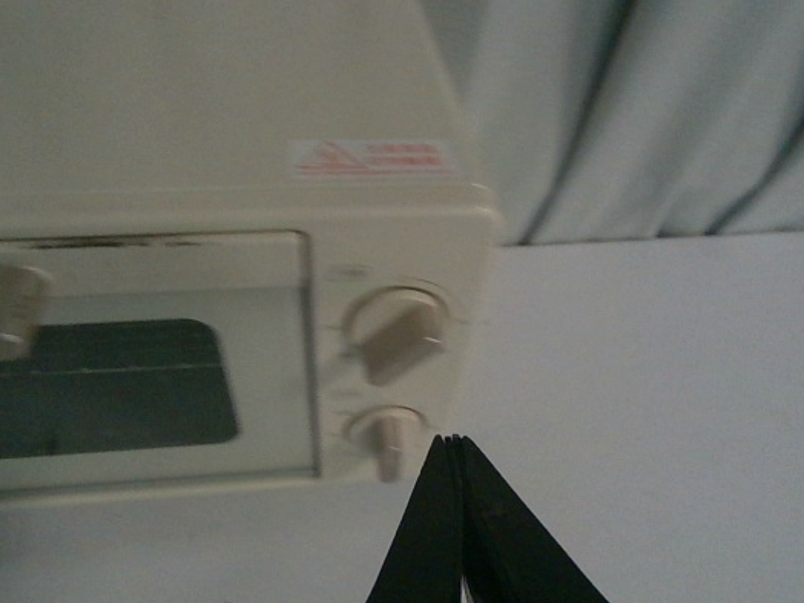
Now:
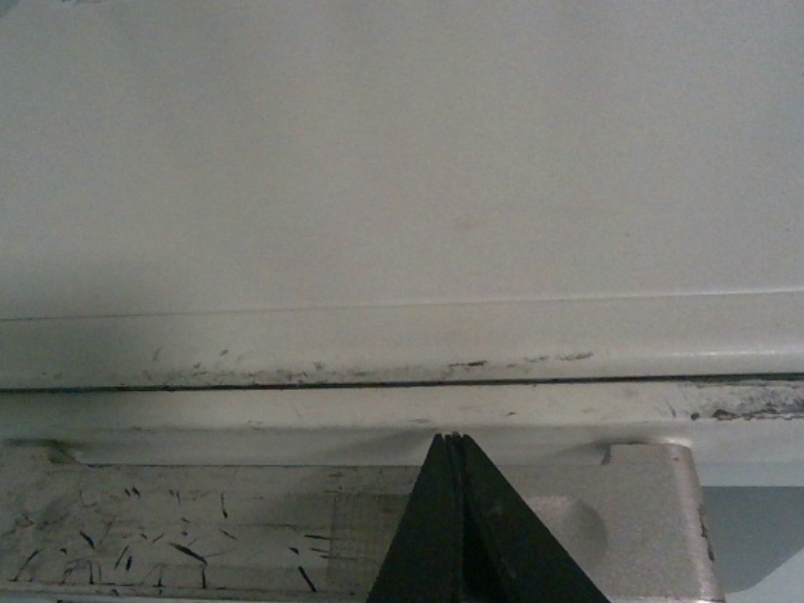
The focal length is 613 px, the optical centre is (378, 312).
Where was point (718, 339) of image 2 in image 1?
[19, 216]
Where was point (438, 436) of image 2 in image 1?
on the gripper
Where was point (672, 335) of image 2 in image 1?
out of view
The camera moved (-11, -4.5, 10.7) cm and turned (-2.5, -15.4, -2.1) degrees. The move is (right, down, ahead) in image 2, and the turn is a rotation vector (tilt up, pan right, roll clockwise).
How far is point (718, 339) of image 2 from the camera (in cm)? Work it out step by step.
Match in image 1: (19, 216)
Lens distortion: small
Without the rotation = (19, 216) rotated by (2.5, 15.4, 2.1) degrees = (216, 191)
Shift in x = 216 - 718 = -502 px
Pixels from centre = 216 - 378 = -162 px
Depth = (focal length · move right - pixels from centre · move ahead) / shift = (613 · (-11) - (-162) · 10.7) / (-502) = (-6743 - (-1733.4)) / (-502) = -5009.6 / (-502) = 10.0 cm
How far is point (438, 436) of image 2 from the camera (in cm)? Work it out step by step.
Match in image 1: it moves with the camera, so can't triangulate
Estimated depth ≈ 9.6 cm
